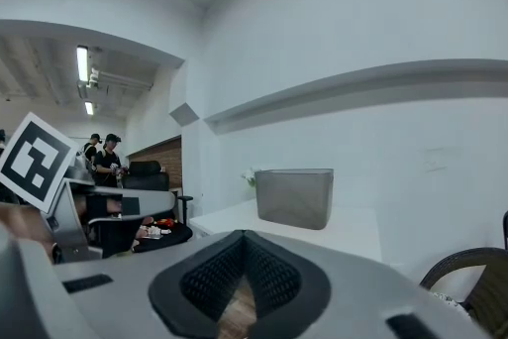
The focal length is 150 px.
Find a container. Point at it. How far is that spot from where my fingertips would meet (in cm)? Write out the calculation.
Where the fingertips would meet: at (234, 228), depth ≈ 10.7 cm
Container: at (293, 198), depth ≈ 59.7 cm
Forward = object depth - fingertip depth = 59.7 - 10.7 = 49.0 cm
Right of the fingertips ≈ 21.7 cm
Down from the fingertips ≈ 11.8 cm
Distance = √(forward² + right² + down²) = √(49.0² + 21.7² + 11.8²) = 54.9 cm
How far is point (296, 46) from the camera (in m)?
0.78
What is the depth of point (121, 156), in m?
4.80
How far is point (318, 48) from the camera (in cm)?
69.2
